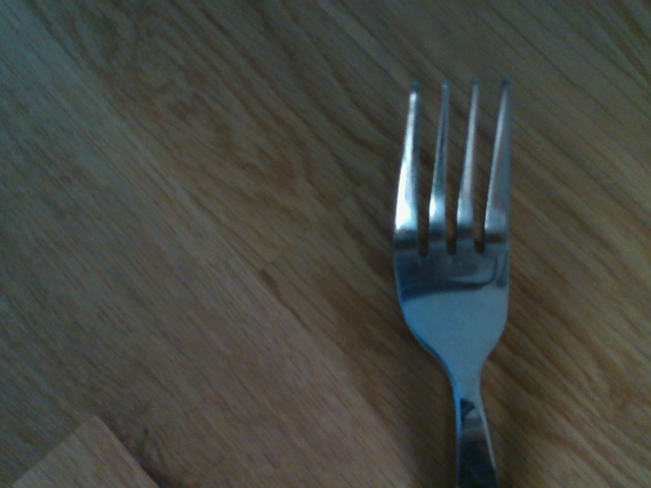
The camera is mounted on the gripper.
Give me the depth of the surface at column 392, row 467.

0.149 meters

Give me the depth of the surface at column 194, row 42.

0.154 meters

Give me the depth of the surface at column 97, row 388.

0.151 meters

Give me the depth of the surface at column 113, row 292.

0.152 meters

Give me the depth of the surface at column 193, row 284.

0.151 meters

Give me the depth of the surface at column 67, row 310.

0.152 meters

